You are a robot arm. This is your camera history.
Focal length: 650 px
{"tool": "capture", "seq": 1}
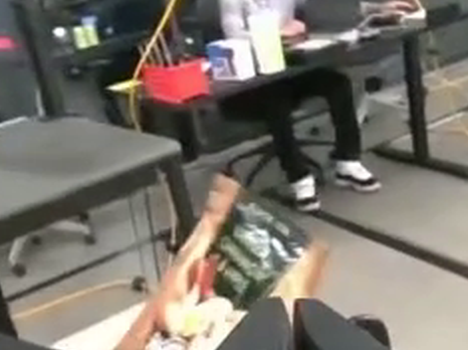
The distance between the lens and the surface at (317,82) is 3.07 metres.
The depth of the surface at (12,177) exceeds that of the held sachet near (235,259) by 0.89 metres.
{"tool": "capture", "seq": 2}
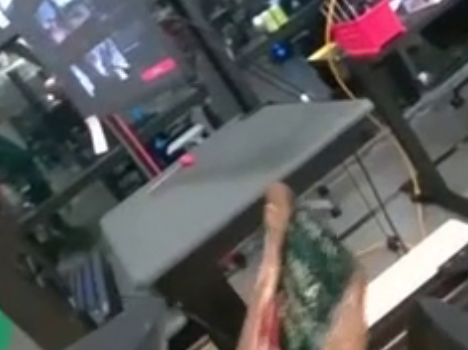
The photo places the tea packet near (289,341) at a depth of 0.13 metres.
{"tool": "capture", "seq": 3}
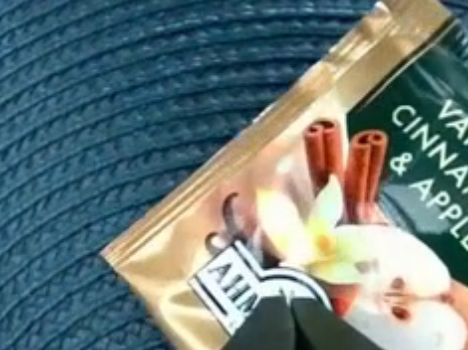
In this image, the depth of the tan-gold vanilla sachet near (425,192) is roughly 0.10 metres.
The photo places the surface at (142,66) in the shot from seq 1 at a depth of 2.53 metres.
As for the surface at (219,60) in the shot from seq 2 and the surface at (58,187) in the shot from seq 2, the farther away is the surface at (58,187) in the shot from seq 2.
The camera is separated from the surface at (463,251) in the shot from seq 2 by 0.71 metres.
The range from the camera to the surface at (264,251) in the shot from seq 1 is 0.18 metres.
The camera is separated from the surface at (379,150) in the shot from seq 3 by 0.11 metres.
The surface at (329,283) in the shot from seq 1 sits 2.44 metres from the camera.
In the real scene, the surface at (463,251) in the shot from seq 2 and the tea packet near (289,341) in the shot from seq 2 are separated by 0.63 metres, point to point.
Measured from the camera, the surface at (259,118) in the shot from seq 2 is 1.35 metres away.
